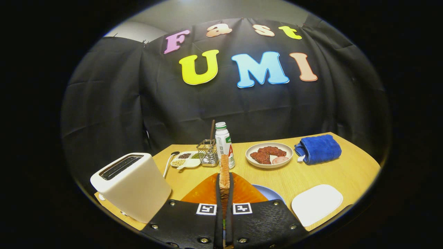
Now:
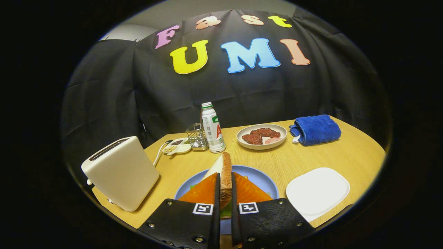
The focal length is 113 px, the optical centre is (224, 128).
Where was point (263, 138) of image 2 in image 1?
[271, 157]
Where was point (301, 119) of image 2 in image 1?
[306, 140]
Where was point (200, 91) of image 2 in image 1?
[209, 104]
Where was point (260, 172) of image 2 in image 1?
[269, 189]
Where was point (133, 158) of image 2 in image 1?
[148, 176]
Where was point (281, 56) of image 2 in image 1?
[290, 71]
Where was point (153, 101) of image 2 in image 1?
[159, 109]
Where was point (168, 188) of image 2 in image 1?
hidden
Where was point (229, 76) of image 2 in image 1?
[238, 91]
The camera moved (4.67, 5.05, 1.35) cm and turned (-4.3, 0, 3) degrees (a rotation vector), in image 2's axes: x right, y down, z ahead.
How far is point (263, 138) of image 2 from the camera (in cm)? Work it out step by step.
In image 1: (271, 157)
Lens distortion: too large to triangulate
Estimated depth ≈ 44.2 cm
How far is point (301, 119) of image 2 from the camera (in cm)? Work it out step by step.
In image 1: (306, 140)
Lens distortion: too large to triangulate
Estimated depth ≈ 38.8 cm
